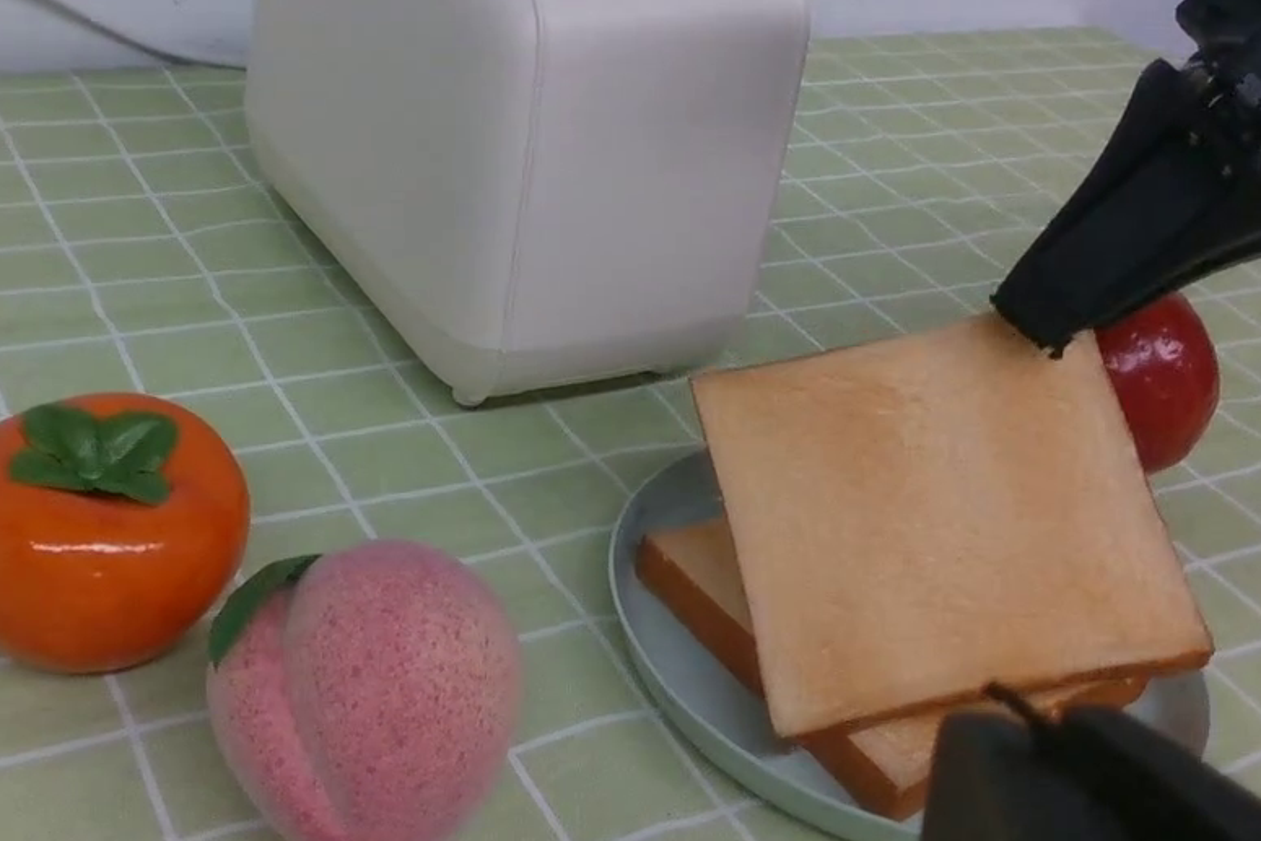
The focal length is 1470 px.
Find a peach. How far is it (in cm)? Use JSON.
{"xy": [365, 674], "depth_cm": 33.7}
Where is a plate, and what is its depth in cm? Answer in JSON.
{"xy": [711, 706], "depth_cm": 42.1}
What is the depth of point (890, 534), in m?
0.417
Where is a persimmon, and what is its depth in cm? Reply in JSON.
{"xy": [90, 527], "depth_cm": 37.4}
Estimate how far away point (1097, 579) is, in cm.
40.3
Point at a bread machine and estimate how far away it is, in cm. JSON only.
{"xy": [524, 64], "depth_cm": 45.3}
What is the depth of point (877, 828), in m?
0.385
